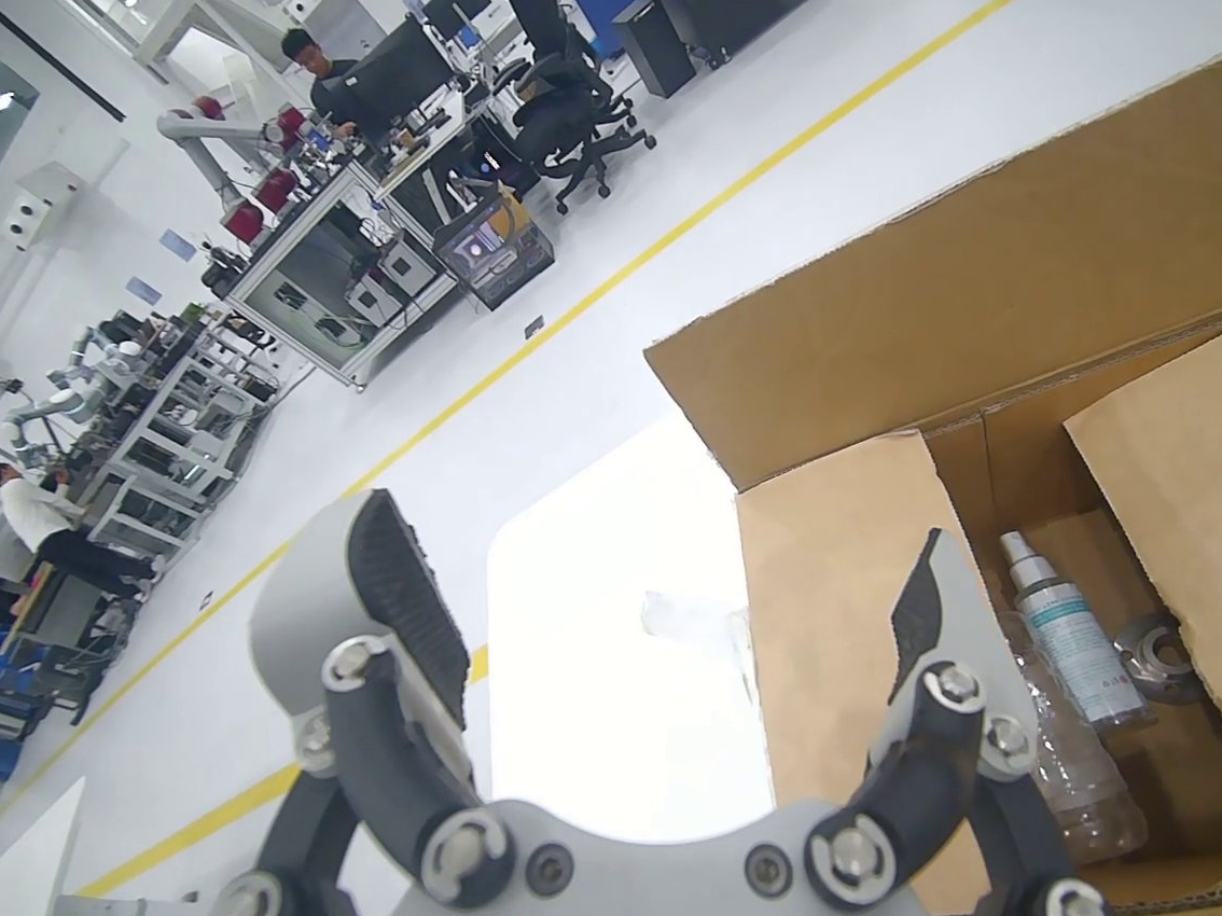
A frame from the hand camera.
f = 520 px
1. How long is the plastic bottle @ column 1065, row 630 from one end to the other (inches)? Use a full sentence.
End to end, the plastic bottle @ column 1065, row 630 spans about 5.5 in.
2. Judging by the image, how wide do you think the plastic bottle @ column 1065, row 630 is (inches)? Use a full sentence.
For the plastic bottle @ column 1065, row 630, the width is 1.5 in.
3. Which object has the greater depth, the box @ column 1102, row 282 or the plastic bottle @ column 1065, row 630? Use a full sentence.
In terms of distance to the camera, between the box @ column 1102, row 282 and the plastic bottle @ column 1065, row 630 the larger belongs to the plastic bottle.
